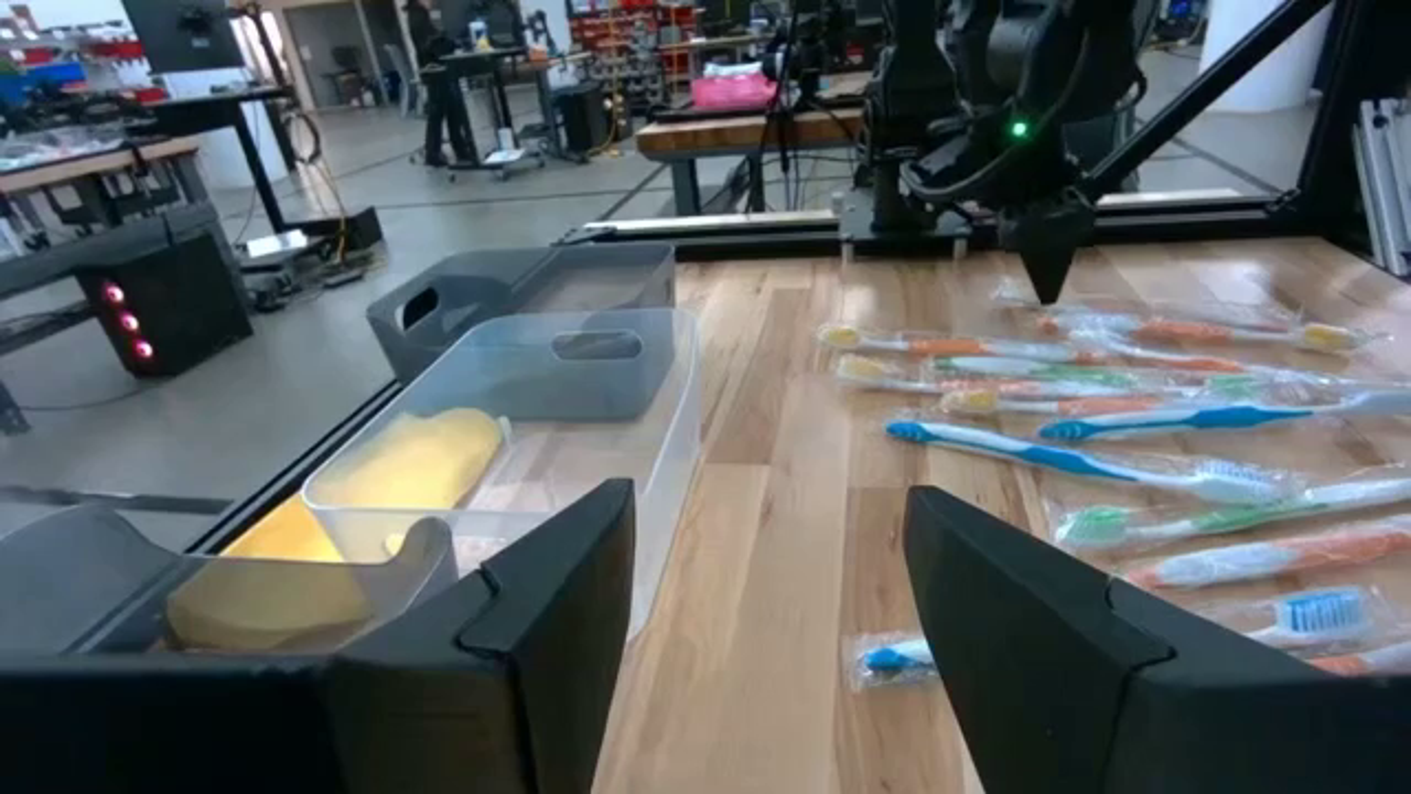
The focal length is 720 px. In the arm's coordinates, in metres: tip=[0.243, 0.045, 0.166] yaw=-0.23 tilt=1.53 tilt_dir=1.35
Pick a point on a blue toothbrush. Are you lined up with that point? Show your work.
Blue toothbrush: at (1226, 484)
Going straight down, the gripper lands: below the image
Error right in the image: about 0.215 m
Error up in the image: about 0.195 m
Image right, in the arm's axes = (cos(yaw), sin(yaw)) = (cos(-0.23), sin(-0.23)) = (0.974, -0.228)
Image up, in the arm's axes = (-sin(yaw), cos(yaw)) = (0.228, 0.974)
Move = error right * image right + error up * image up = 0.215 * (0.974, -0.228) + 0.195 * (0.228, 0.974) = (0.254, 0.141) m
Target = tip + move = (0.243, 0.045) + (0.254, 0.141) = (0.497, 0.186) m
Distance to move = sqrt(0.254^2 + 0.141^2) = 0.291 m
Lined up (within 0.02 m)? 0.291 >= 0.02, so no
